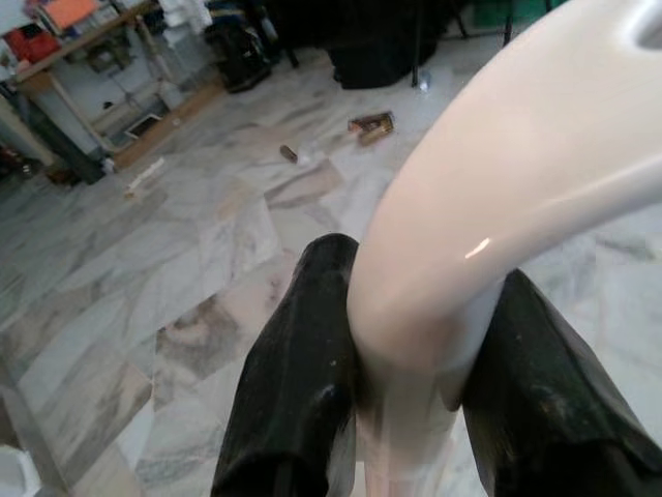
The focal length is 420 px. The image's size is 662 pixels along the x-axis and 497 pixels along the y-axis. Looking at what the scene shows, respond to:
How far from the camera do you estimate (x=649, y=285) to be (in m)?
0.84

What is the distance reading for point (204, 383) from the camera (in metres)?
1.05

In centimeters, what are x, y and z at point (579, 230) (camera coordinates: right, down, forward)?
(3.7, -0.2, 6.1)

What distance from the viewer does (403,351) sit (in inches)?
2.37

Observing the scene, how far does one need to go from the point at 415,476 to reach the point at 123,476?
1.10 meters

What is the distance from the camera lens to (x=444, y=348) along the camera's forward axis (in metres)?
0.06

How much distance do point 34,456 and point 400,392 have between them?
131.9 centimetres

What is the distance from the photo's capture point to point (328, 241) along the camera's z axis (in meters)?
0.08

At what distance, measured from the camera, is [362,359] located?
6.5 centimetres

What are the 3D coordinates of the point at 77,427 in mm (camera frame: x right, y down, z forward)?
(-703, 502, 1109)

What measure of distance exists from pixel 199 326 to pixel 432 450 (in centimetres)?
122.0

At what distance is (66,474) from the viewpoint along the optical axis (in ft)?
3.31

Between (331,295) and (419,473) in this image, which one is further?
(419,473)

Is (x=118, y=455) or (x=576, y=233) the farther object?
(x=118, y=455)

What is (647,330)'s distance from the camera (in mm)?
794

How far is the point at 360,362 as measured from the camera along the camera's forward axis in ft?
0.21

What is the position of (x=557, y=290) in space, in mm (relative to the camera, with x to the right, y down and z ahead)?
(498, 103, 902)

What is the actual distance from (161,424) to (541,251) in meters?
1.15

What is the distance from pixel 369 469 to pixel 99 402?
130.6cm

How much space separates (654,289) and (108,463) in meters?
1.30

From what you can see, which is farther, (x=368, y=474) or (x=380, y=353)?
(x=368, y=474)

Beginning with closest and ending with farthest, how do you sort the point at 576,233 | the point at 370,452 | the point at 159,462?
1. the point at 576,233
2. the point at 370,452
3. the point at 159,462

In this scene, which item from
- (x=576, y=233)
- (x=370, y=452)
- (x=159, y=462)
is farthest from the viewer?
(x=159, y=462)
